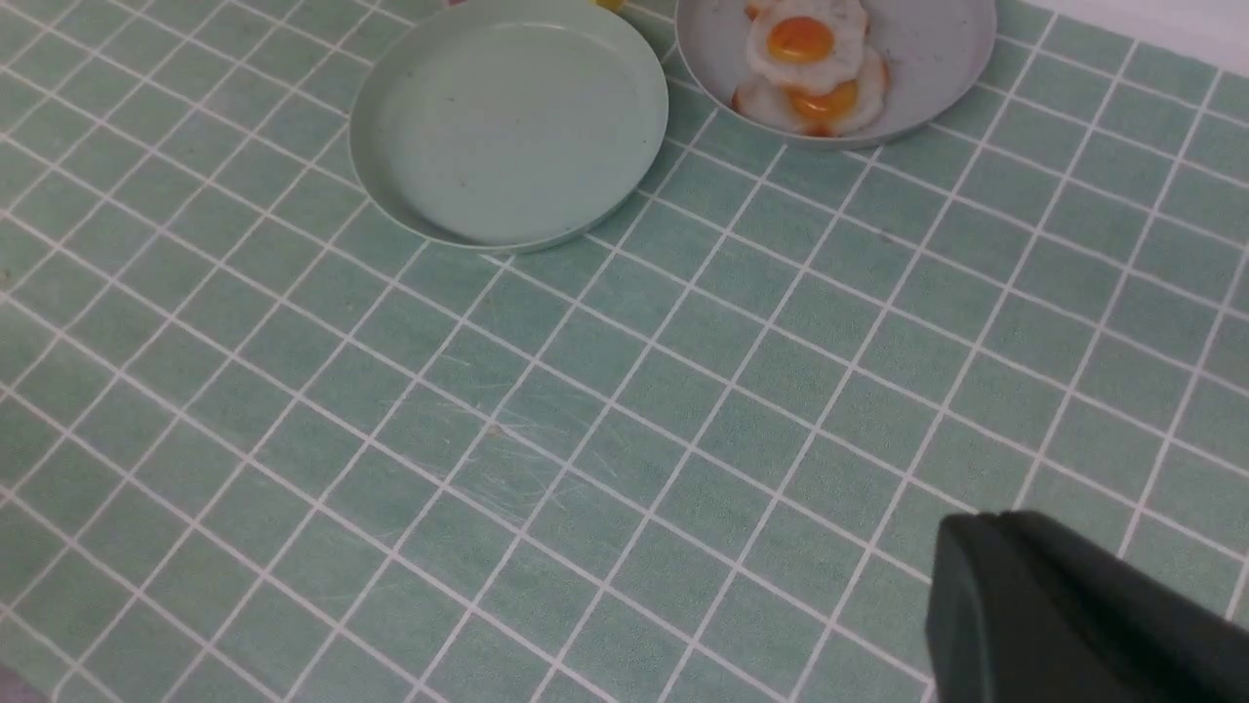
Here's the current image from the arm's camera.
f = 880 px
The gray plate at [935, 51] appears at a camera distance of 54cm.
